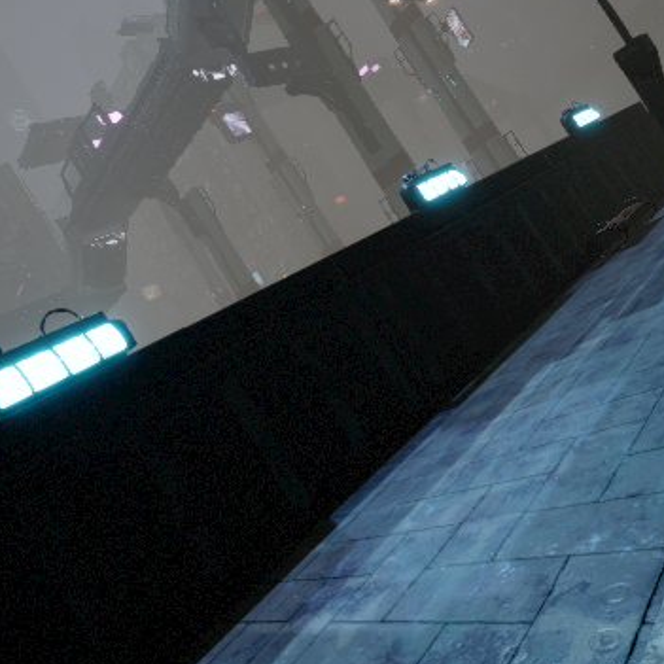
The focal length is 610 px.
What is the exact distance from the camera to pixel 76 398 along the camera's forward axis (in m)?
4.26

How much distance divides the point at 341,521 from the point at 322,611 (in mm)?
1377

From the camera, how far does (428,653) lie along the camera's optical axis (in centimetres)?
255

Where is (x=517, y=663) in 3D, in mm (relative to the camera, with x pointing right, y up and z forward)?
(642, -1172, 2226)

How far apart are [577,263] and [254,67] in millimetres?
23098

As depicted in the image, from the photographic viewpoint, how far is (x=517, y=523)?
323 cm

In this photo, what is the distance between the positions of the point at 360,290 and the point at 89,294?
4764 cm

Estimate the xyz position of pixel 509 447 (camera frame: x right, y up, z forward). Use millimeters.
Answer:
(1193, -794, 4336)

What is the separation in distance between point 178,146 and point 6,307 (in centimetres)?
3003

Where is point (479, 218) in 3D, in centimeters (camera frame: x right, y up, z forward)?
(192, 151, 842)

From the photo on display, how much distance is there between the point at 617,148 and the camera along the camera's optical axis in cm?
1257

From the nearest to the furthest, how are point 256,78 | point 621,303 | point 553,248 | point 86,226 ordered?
1. point 621,303
2. point 553,248
3. point 256,78
4. point 86,226

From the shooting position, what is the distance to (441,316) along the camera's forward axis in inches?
279

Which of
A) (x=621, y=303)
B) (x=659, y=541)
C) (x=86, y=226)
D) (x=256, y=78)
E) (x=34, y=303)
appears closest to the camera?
(x=659, y=541)

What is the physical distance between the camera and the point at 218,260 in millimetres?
44347

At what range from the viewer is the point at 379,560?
370 cm

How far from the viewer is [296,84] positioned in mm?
30144

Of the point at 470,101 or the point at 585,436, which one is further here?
the point at 470,101

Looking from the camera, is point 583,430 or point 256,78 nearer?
point 583,430

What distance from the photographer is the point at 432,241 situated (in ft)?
24.8

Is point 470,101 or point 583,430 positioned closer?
point 583,430

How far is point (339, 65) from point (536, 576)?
33092mm

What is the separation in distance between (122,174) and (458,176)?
34937 millimetres
